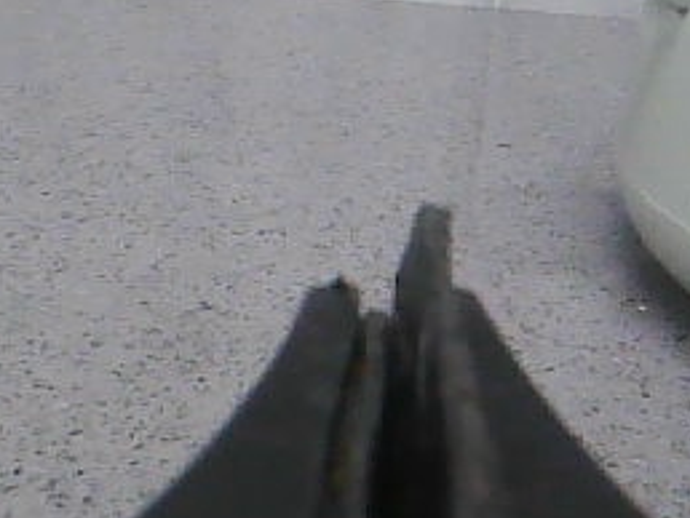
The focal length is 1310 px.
the point at (38, 153) z-depth	0.50 m.
camera depth of the point at (648, 94)	0.39 m.
camera depth of the point at (410, 180)	0.49 m.
camera-nearest of the point at (659, 495) and the point at (466, 193)	The point at (659, 495).
the point at (140, 321) depth value	0.38 m.
